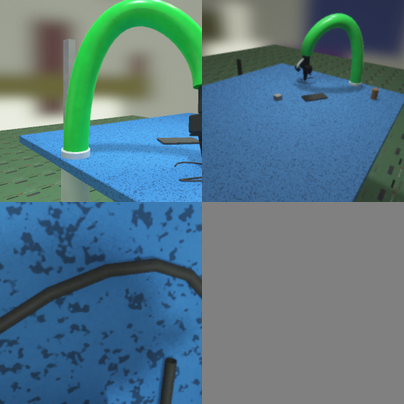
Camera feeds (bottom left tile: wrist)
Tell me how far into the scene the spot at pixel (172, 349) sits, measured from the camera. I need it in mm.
About 121 millimeters
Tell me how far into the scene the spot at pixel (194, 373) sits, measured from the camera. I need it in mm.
About 128 millimeters
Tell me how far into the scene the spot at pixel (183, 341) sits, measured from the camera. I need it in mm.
About 121 millimeters
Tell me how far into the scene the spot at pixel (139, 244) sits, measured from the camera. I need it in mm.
About 104 millimeters
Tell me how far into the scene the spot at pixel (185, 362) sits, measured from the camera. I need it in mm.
About 125 millimeters
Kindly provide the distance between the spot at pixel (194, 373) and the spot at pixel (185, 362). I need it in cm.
About 0.7 centimeters
